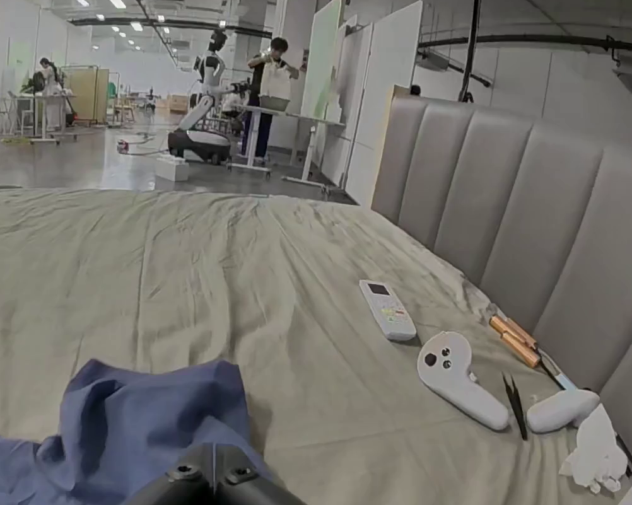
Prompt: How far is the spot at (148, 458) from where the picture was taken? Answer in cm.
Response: 20.2cm.

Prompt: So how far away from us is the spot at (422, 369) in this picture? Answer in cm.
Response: 39.6cm.

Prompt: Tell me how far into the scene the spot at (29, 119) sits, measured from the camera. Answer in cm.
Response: 448.1cm.

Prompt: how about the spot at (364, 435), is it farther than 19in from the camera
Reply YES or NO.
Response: NO.

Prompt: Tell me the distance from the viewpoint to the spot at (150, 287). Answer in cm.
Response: 42.2cm.

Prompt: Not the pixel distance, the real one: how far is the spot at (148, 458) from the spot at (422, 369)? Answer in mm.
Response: 309mm.

